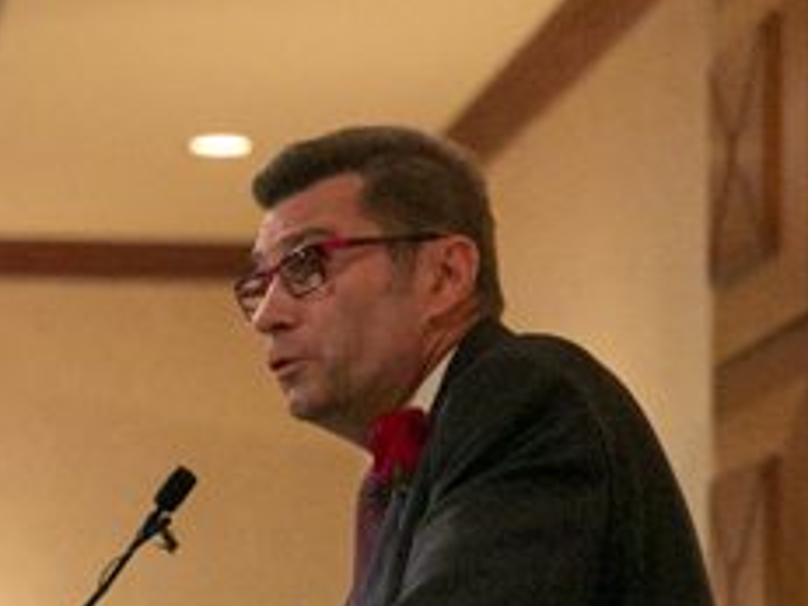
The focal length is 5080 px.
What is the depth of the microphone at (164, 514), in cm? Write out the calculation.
Opposite edges: (190, 469), (159, 545)
Actual size across the view: about 5.3 cm
Size in the image = sqrt((190 - 159)^2 + (545 - 469)^2) = 82 px
Distance = focal length * actual size / size in the image = 5080 * 5.3 / 82 = 328.3 cm
